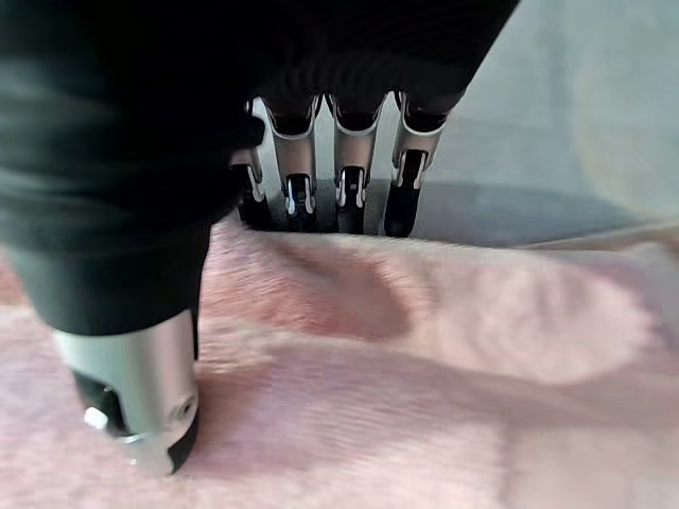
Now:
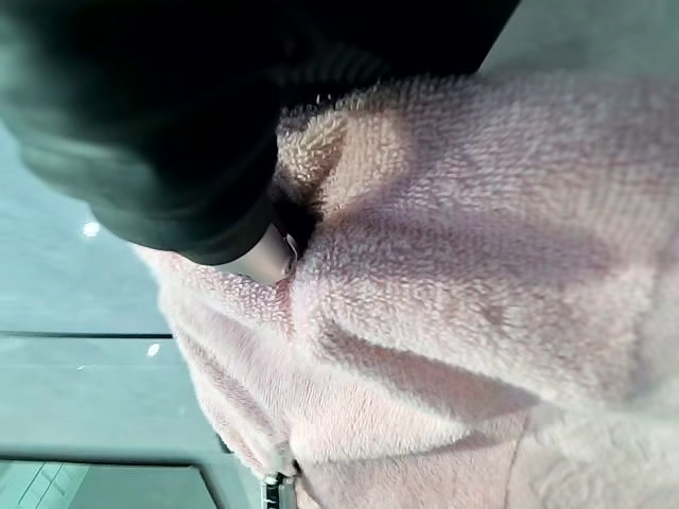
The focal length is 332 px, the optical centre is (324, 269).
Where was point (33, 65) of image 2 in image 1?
on the gripper
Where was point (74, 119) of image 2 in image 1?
on the gripper
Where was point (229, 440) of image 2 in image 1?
out of view
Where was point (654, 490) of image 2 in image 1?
out of view
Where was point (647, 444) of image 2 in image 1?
out of view
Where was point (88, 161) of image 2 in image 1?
moved
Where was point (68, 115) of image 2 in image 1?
on the gripper
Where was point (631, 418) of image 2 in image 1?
out of view
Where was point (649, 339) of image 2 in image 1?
out of view
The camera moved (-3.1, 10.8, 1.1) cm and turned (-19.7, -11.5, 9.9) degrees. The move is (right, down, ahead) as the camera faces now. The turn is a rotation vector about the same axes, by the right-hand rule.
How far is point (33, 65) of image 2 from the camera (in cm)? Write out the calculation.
Match in image 1: it moves with the camera, so can't triangulate
Depth by eye ≈ 4.4 cm
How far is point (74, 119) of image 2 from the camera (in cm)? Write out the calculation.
Match in image 1: it moves with the camera, so can't triangulate
Depth by eye ≈ 4.9 cm
